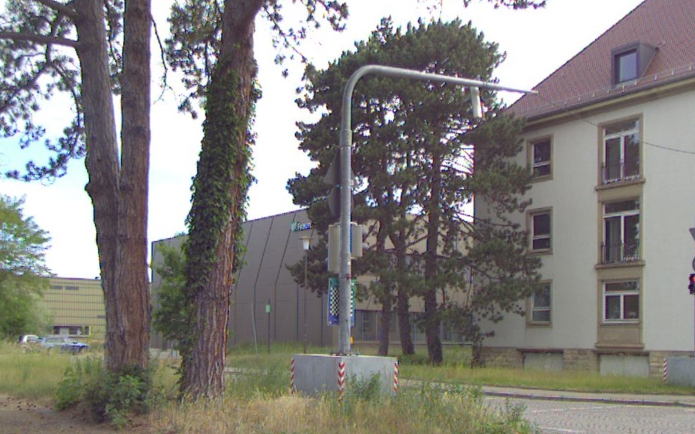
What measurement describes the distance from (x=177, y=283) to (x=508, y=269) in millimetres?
27981

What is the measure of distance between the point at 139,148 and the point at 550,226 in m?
30.1

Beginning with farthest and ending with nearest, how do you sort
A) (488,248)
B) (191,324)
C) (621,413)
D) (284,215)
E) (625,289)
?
(284,215)
(625,289)
(488,248)
(621,413)
(191,324)

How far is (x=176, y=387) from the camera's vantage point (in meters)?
11.5

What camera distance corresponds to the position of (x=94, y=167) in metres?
12.0

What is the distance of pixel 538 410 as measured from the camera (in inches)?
587

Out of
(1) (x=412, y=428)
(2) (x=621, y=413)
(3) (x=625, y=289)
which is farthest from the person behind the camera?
(3) (x=625, y=289)

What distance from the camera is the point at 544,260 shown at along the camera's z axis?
3884 cm

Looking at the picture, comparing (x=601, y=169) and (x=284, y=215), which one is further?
(x=284, y=215)

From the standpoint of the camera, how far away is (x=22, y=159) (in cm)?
1699

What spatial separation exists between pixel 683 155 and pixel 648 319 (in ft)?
22.2

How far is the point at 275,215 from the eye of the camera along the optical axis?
5696cm

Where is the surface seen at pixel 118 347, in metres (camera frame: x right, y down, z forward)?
(-3.62, 1.96, 11.63)

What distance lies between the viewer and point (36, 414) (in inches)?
423

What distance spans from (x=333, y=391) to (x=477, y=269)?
3174 centimetres

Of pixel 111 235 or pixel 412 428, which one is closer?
pixel 412 428

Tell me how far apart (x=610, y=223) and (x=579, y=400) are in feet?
74.0

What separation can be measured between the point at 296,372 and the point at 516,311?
2748 centimetres

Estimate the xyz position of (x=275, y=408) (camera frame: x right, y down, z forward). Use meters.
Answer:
(-1.05, 2.70, 10.94)

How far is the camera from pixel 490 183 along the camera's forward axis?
3416 centimetres

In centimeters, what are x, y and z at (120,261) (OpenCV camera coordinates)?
(-354, 64, 1162)

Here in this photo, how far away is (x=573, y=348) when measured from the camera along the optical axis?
37.0 meters

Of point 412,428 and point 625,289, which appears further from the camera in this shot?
point 625,289
